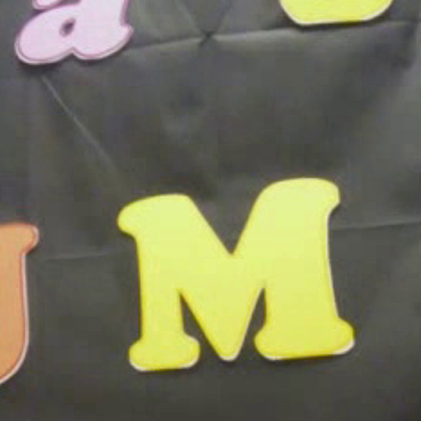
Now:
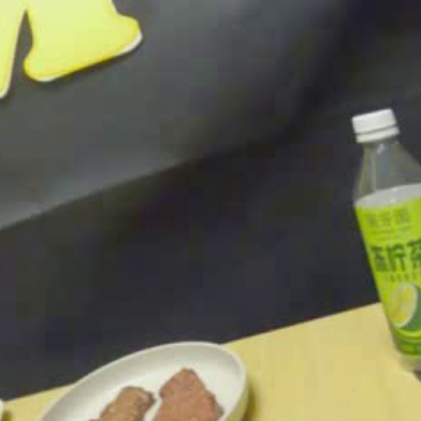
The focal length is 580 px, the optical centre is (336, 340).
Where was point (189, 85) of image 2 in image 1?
[385, 397]
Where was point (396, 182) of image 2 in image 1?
out of view
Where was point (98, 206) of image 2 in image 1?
out of view
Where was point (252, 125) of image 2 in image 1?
out of view
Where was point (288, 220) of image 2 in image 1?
out of view
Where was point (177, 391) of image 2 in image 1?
out of view
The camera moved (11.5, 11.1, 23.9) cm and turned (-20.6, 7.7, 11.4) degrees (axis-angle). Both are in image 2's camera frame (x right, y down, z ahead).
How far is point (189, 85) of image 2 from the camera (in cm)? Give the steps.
Match in image 1: (385, 397)
Lens distortion: too large to triangulate
Depth ≈ 58.8 cm
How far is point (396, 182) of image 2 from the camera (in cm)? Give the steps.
Match in image 1: out of view, so can't triangulate
Depth ≈ 37.2 cm
